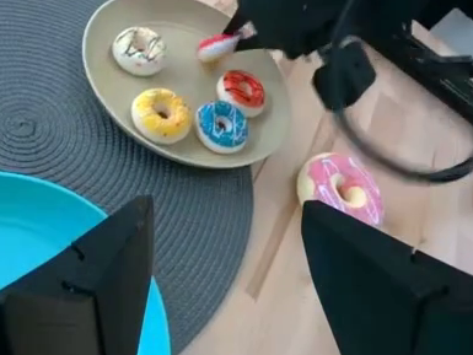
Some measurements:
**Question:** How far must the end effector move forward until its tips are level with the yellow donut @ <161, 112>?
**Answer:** 21.3 cm

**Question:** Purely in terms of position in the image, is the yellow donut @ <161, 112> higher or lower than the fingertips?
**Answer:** higher

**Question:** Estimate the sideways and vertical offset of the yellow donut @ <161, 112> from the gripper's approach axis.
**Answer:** 4.0 cm left and 2.7 cm down

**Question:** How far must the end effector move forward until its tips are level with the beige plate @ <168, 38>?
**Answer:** 30.7 cm

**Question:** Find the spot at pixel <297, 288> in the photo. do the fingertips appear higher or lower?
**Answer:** higher

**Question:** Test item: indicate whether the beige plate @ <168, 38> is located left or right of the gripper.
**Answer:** left

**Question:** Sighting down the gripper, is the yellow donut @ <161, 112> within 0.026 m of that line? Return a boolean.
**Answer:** false

